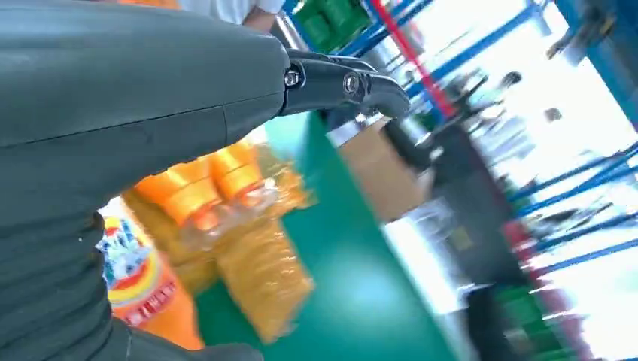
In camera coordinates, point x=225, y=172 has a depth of 367 millimeters.
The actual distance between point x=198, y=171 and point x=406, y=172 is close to 468 millimeters.
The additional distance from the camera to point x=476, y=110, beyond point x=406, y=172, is 2387 millimeters.
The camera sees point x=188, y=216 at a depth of 318 millimeters.
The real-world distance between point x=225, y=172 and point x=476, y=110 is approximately 3200 millimeters.
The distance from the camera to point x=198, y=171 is 329 millimeters.
